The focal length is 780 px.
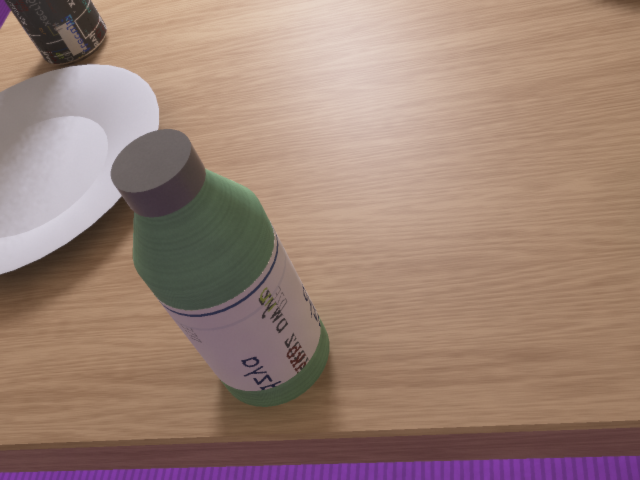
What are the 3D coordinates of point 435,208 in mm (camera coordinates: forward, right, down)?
(392, 58, -16)

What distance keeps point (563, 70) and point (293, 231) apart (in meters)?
0.173

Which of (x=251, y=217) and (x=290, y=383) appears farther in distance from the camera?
(x=290, y=383)

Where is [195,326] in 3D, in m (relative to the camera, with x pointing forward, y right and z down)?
(0.301, -0.048, 0.033)

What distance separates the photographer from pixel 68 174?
49.2 centimetres

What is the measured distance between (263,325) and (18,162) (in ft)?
0.944

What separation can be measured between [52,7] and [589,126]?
0.372m

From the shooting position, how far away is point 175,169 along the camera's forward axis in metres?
0.261

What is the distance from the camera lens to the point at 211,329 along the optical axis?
0.300m

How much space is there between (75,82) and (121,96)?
0.049 m

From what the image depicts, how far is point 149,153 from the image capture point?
0.270m

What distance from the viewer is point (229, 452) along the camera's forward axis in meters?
0.353

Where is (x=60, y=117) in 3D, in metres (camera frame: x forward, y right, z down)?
(0.536, -0.178, -0.084)

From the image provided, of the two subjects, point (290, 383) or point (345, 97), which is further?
point (345, 97)

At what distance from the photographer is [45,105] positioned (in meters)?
0.542

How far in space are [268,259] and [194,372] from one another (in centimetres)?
10.3

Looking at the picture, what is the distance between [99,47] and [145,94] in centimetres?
11.1

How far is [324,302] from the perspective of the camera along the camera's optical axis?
0.375 m

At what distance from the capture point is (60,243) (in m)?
0.435

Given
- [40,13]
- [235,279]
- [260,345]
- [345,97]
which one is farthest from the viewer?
[40,13]

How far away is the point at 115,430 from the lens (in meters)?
0.363

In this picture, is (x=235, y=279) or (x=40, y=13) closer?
(x=235, y=279)

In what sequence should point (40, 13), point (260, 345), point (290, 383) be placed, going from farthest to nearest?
1. point (40, 13)
2. point (290, 383)
3. point (260, 345)
